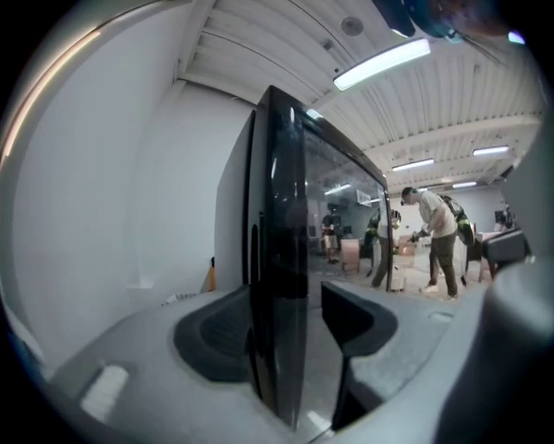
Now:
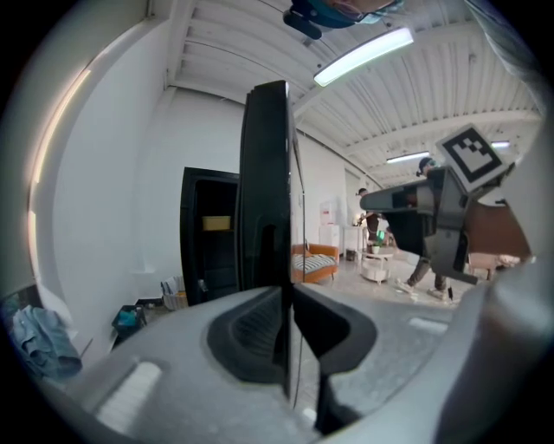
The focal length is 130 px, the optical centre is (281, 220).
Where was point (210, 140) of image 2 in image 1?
[221, 140]
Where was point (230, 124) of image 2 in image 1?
[239, 125]
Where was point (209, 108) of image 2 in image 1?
[220, 107]
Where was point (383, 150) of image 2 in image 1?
[388, 158]
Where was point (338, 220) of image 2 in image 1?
hidden
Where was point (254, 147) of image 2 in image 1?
moved
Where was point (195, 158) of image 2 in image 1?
[204, 157]
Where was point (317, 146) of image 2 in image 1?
hidden
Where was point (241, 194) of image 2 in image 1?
moved
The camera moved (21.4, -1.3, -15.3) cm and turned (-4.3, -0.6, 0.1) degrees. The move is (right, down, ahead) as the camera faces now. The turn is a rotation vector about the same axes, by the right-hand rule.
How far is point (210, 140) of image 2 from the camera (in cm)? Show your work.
Match in image 1: (221, 140)
Lens distortion: too large to triangulate
Depth ≈ 139.5 cm
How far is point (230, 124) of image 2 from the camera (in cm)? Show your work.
Match in image 1: (239, 125)
Lens distortion: too large to triangulate
Depth ≈ 152.7 cm
